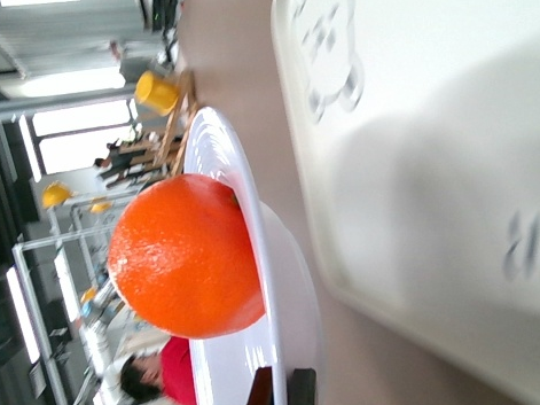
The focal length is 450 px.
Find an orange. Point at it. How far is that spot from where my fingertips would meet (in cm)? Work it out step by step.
Where the fingertips would meet: at (286, 390), depth ≈ 16.4 cm
Orange: at (181, 266), depth ≈ 16.8 cm
Forward = object depth - fingertip depth = 16.8 - 16.4 = 0.4 cm
Right of the fingertips ≈ -4.0 cm
Down from the fingertips ≈ -4.6 cm
Straight-line distance = √(forward² + right² + down²) = √(0.4² + (-4.0)² + (-4.6)²) = 6.1 cm
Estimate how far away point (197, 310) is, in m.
0.173
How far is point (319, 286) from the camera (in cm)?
49.3
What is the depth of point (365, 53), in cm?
28.2
